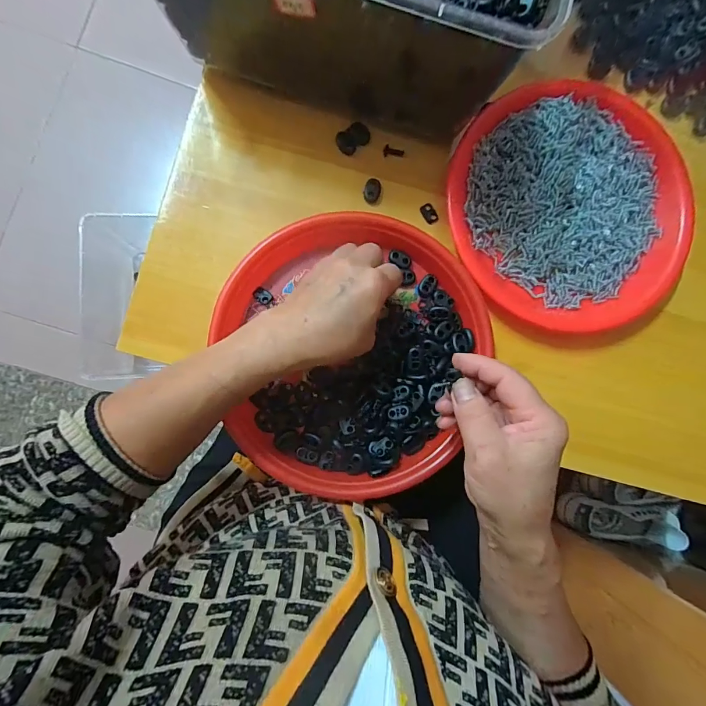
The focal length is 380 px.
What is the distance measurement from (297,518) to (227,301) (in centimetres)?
18.9

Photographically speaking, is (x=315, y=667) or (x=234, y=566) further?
(x=234, y=566)

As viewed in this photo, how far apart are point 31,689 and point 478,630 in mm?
215

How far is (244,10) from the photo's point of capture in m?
0.321

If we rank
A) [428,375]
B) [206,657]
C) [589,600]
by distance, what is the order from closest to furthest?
[206,657]
[428,375]
[589,600]

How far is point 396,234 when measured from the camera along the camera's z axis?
334 millimetres

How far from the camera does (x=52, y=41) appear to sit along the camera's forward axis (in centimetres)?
157.6

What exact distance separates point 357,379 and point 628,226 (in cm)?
29.7

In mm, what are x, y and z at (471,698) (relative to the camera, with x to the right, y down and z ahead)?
(61, 176, 191)

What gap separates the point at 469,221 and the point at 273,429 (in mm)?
258

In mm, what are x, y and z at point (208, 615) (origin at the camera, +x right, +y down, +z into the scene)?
(-73, 132, 189)

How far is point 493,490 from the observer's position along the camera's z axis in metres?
0.225

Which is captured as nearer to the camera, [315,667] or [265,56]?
[315,667]

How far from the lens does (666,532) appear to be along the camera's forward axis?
2.489 ft

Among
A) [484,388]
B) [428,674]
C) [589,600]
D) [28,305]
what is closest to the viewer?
[428,674]

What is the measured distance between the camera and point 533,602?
25.8 centimetres

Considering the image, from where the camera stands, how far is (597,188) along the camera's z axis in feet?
1.150

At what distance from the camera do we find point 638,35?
371 millimetres

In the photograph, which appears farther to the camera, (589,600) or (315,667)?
(589,600)

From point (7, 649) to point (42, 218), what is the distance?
1280 mm

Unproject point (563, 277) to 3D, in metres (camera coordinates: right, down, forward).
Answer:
(0.198, -0.070, 0.357)

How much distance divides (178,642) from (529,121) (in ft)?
1.497

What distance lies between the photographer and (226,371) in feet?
0.821
